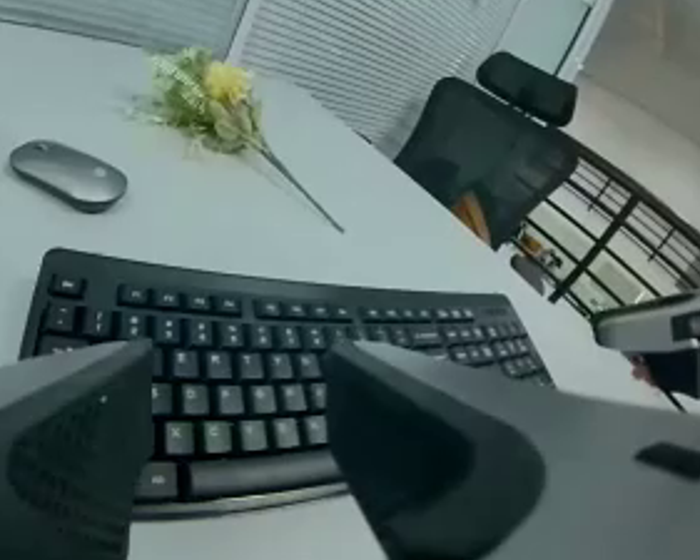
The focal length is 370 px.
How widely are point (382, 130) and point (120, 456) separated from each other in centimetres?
131.9

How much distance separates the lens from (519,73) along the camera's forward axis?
1.156 m

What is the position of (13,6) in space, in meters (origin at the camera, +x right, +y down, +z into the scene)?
(-0.556, -0.443, 0.349)

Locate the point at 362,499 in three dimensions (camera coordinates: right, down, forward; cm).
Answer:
(0.5, 5.5, 9.6)

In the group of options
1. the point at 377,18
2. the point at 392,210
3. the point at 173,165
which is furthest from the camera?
the point at 377,18

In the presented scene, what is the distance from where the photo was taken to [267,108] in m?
0.623

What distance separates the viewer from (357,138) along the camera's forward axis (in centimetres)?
73.8

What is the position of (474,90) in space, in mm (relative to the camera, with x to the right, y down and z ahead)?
(446, -597, 1174)

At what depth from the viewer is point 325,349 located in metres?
0.254

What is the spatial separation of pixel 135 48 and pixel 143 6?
89 millimetres

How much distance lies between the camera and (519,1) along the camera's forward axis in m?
1.222

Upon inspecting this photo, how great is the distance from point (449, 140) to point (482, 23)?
0.484m

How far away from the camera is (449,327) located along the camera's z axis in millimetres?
347

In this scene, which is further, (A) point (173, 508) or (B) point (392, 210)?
(B) point (392, 210)

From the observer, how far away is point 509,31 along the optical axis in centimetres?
131.9

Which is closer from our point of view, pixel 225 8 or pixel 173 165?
pixel 173 165

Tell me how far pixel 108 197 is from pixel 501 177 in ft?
3.752

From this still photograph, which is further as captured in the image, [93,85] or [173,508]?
[93,85]

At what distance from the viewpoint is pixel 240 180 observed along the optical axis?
15.75 inches

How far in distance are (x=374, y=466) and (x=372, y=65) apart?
1.135 metres

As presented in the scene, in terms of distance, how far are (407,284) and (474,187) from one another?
862 mm

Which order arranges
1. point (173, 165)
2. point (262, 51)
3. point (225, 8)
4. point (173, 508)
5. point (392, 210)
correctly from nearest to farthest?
point (173, 508), point (173, 165), point (392, 210), point (225, 8), point (262, 51)

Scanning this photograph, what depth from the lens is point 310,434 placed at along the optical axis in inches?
8.42
